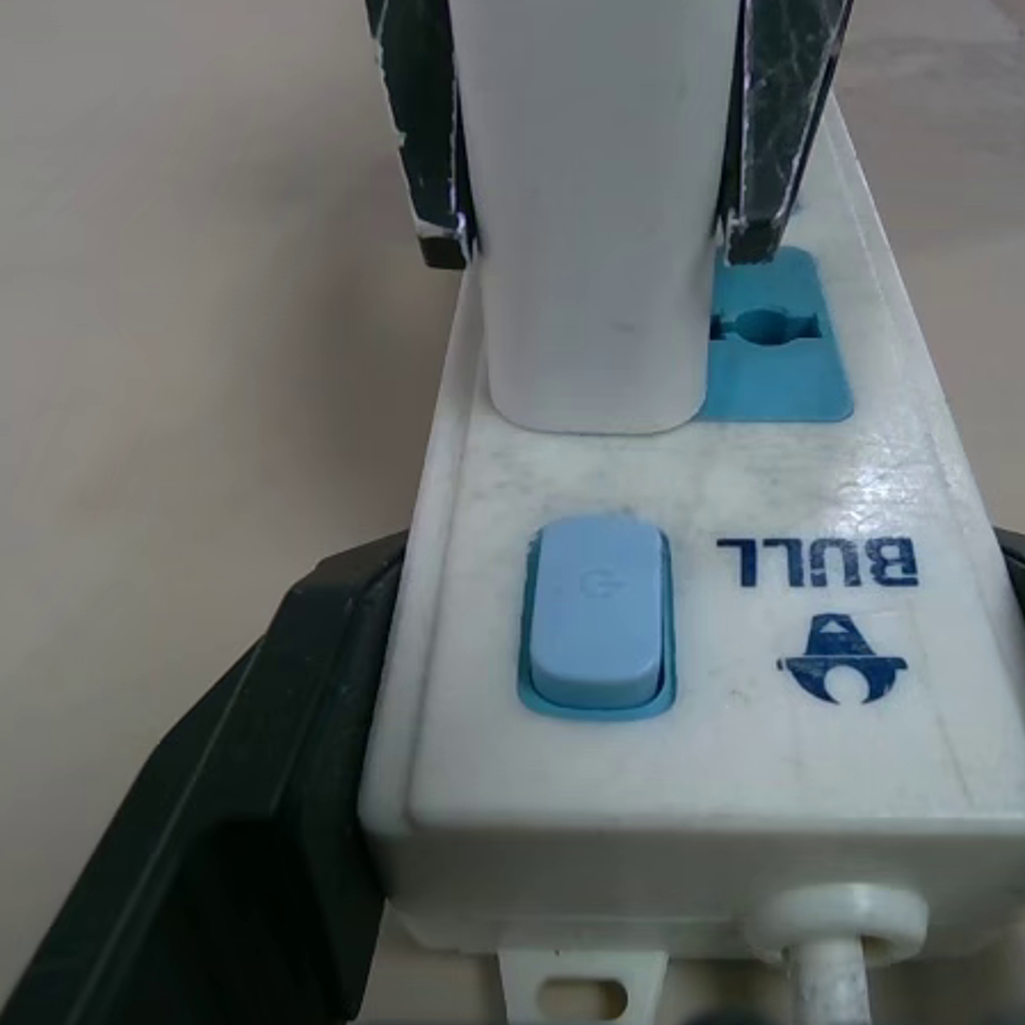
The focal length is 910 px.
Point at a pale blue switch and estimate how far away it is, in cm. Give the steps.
Position in the image: (594, 642)
Edges: (533, 612), (665, 612)
Size in pixels = 665 - 533 = 132 px
Real size ≈ 1.1 cm
Distance from the camera = focal length × real size / size in pixels = 910 × 1.1 / 132 = 7.6 cm
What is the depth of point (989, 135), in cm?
20.0
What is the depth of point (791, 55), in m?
0.078
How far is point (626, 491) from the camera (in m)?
0.091
